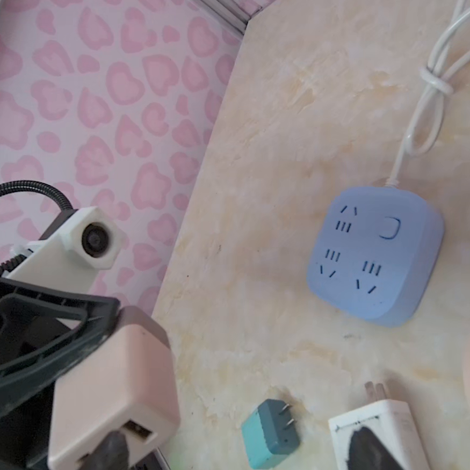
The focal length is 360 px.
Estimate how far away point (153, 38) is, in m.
0.702
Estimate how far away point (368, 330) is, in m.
0.298
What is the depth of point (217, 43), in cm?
76.4
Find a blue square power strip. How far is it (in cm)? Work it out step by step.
Position in the image: (378, 241)
Opposite edges: (352, 314), (398, 189)
Size in the image = √((398 − 352)² + (314 − 189)²) = 133 px
Actual size ≈ 9.7 cm
Depth = focal length × actual size ÷ size in the image = 360 × 9.7 ÷ 133 = 26.3 cm
